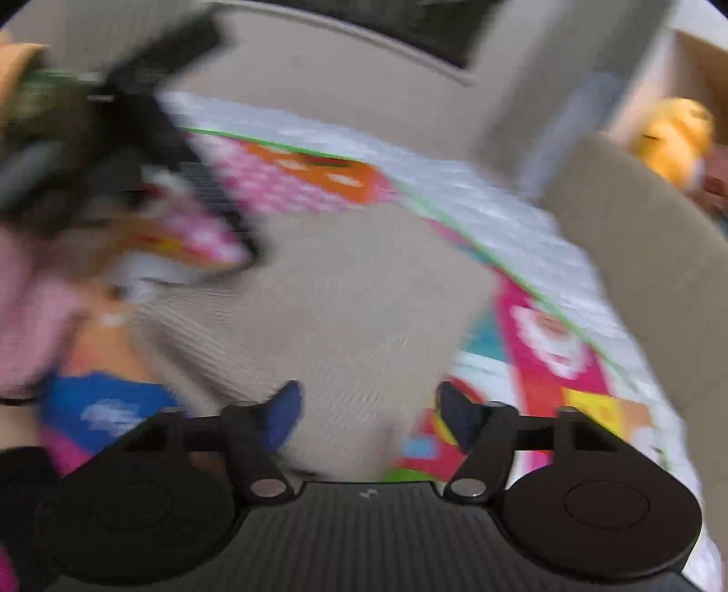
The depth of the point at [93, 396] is 5.9 inches.
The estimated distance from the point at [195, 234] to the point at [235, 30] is 53.7 inches.
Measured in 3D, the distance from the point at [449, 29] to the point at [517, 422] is 67.2 inches.
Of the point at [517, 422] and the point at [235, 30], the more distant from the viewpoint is the point at [235, 30].
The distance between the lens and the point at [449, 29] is 44.5 inches.
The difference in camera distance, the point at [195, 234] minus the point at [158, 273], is 1.6 inches.
